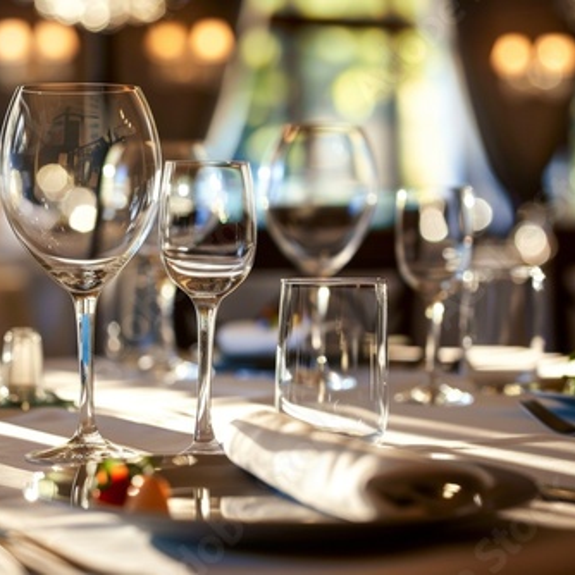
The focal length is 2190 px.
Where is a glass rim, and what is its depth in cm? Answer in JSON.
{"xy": [78, 88], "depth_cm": 127.8}
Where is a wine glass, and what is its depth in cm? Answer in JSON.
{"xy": [81, 209], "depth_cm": 127.6}
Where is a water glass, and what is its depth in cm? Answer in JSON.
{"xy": [334, 355], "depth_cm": 130.9}
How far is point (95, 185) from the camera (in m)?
1.272
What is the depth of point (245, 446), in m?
1.164
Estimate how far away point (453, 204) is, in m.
1.679
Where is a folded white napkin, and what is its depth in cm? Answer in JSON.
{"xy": [352, 474], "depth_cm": 106.7}
